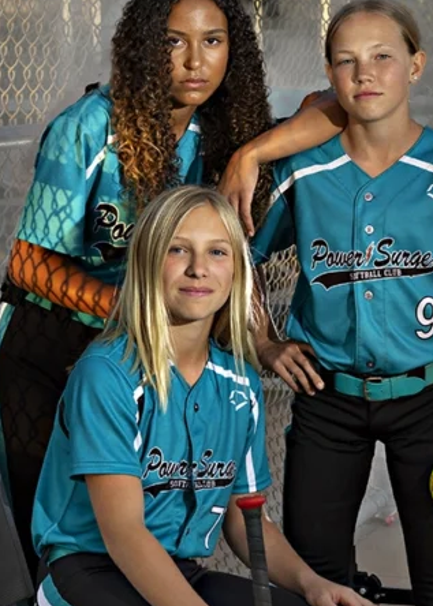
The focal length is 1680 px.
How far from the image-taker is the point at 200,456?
3078mm

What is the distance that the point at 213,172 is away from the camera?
352 cm

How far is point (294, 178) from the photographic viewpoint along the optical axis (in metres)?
3.47

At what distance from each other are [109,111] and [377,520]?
11.2ft

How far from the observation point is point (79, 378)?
299 cm

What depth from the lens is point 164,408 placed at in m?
3.01

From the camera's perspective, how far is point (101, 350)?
301 cm

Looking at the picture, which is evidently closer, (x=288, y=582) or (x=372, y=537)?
(x=288, y=582)

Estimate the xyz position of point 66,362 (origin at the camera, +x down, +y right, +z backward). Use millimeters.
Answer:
(119, -297, -3357)

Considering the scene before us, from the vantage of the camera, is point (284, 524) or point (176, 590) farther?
point (284, 524)

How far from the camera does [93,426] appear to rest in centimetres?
294

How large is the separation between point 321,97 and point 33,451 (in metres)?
0.99

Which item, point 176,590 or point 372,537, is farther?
point 372,537

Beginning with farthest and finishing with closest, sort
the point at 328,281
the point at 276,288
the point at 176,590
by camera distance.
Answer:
the point at 276,288 > the point at 328,281 > the point at 176,590

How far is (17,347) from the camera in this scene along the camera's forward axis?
3.36 metres

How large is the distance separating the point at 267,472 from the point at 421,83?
4.10 m

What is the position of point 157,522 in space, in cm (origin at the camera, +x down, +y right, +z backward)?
(40, -11, -305)

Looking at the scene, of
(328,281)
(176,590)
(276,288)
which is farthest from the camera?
(276,288)

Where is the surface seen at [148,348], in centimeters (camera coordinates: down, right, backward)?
(8, -12, -299)

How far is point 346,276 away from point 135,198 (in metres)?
0.46

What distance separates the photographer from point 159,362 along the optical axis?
2979 millimetres

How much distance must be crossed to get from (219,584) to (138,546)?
301 millimetres

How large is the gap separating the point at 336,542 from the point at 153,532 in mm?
565
